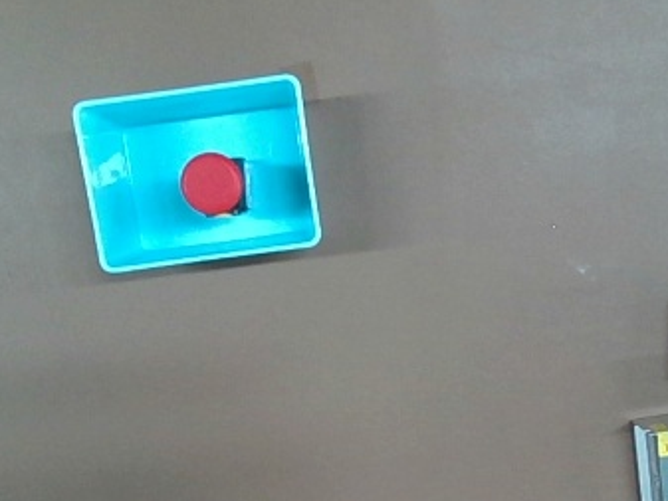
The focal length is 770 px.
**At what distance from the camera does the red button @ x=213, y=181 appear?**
Approx. 47.7cm

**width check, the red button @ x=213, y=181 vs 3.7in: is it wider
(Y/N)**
N

